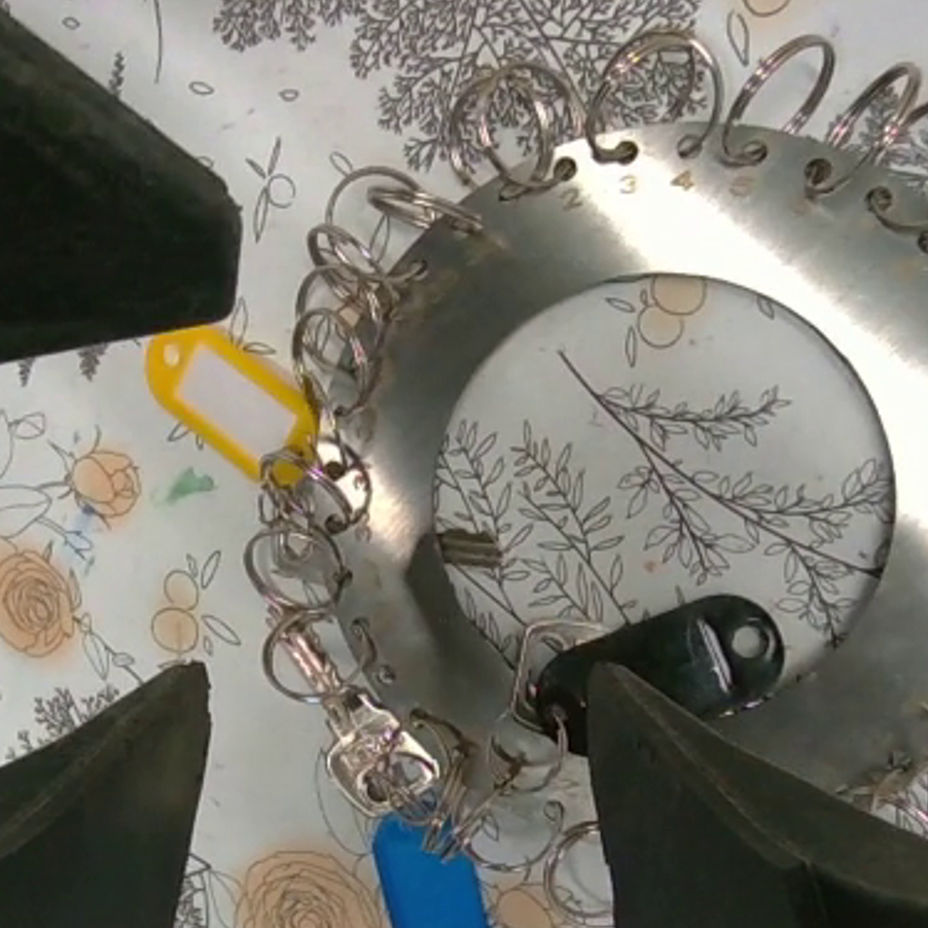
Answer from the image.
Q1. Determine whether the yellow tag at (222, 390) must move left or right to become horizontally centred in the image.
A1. right

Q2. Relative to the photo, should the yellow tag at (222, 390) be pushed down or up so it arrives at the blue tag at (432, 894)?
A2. down

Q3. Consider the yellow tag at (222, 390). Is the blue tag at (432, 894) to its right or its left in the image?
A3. right

